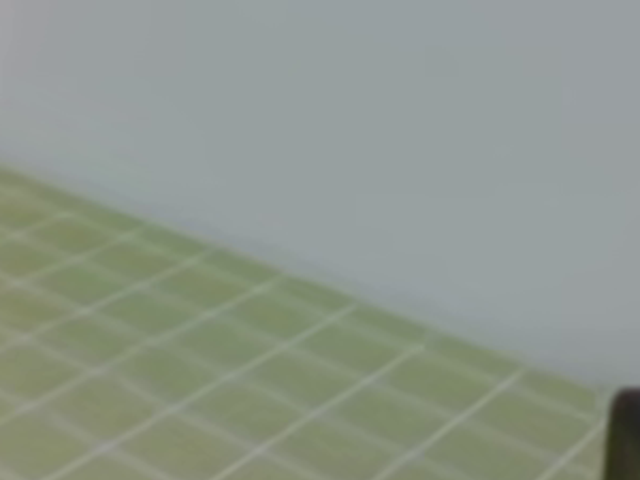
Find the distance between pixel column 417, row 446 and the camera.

53.3 cm

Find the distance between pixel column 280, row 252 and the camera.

68.9 cm

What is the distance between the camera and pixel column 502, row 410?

56.6 cm

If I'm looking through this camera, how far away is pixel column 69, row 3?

73.2 cm

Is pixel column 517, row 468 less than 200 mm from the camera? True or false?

false

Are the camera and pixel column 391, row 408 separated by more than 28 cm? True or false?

true

